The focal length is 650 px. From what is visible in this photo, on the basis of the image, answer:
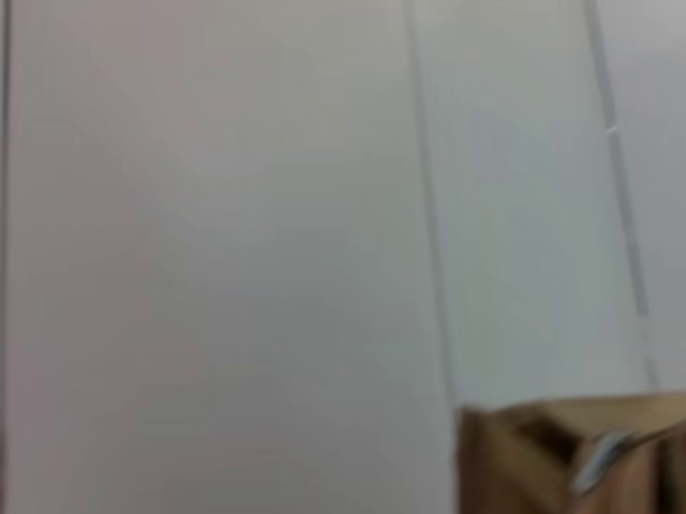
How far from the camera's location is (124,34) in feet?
1.544

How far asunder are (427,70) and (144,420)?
1.463ft

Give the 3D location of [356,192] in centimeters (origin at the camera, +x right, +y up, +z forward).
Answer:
(1.9, 6.1, 58.7)

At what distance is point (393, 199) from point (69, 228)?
297mm

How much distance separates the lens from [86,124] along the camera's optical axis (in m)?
0.452

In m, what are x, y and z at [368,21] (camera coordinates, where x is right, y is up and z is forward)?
(0.031, 0.228, 0.627)

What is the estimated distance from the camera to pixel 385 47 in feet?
2.097

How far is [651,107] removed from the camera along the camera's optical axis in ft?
3.016

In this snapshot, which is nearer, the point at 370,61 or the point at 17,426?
the point at 17,426

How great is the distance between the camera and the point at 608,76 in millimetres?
920

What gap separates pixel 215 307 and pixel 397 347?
18.6 centimetres

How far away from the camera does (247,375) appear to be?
503 millimetres

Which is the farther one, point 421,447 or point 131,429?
point 421,447

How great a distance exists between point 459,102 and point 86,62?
15.81 inches

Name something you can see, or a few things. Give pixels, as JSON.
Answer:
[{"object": "slider", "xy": [600, 455]}]

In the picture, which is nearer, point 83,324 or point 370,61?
point 83,324

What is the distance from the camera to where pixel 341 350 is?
558mm

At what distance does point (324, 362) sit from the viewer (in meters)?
0.546
